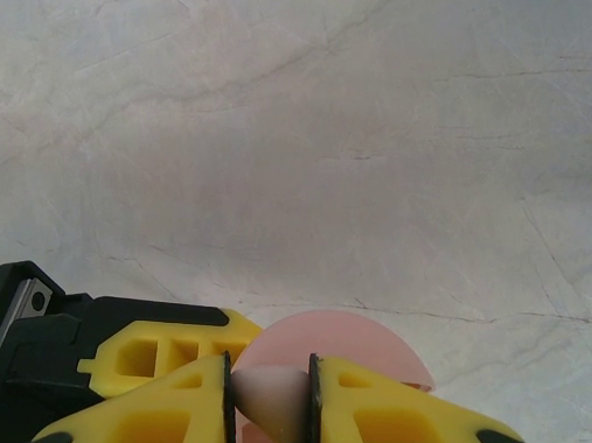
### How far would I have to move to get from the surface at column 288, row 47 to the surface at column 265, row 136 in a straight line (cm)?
~5.8 centimeters

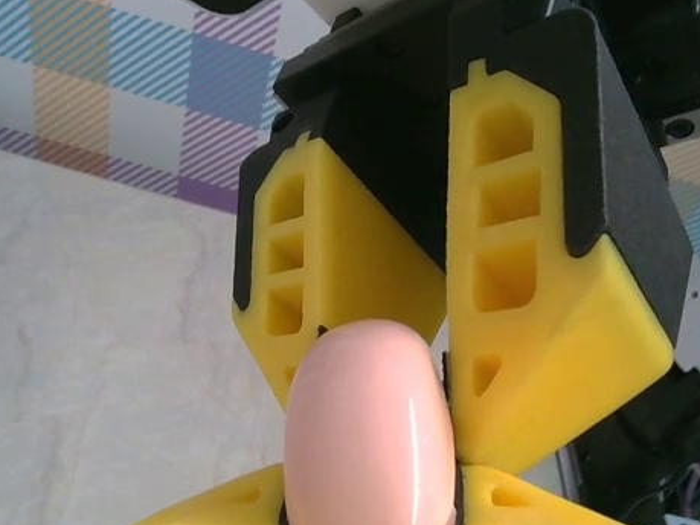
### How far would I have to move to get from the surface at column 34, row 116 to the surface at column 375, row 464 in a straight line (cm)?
~79.4 centimeters

